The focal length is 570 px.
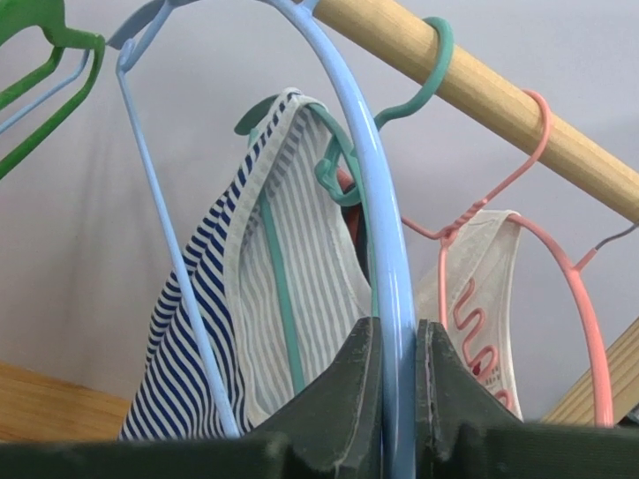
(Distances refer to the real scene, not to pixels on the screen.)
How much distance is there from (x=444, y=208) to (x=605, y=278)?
257mm

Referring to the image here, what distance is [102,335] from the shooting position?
0.704 meters

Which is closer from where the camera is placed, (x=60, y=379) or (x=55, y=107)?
(x=55, y=107)

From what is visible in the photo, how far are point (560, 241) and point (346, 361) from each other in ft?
2.073

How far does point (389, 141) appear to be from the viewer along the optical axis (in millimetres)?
602

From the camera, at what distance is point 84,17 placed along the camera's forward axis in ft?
1.770

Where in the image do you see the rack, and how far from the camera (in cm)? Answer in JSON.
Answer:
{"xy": [500, 101], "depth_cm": 28.9}

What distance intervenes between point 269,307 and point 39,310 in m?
0.425

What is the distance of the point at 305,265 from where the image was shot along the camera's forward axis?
1.125ft

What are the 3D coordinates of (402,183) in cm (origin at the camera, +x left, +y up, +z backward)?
(-9.3, 6.1, -62.4)

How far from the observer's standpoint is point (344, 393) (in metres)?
0.092

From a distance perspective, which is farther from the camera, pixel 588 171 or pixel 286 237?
pixel 286 237

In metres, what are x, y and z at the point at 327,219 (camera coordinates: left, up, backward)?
(-0.006, 0.011, -0.332)

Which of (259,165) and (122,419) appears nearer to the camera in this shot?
(259,165)

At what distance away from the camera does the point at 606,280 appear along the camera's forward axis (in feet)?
2.322

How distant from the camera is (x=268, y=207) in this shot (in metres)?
0.391

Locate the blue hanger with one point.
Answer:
(381, 201)

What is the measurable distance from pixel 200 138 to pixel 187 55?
8.0 centimetres

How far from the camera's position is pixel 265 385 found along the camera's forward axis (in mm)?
362
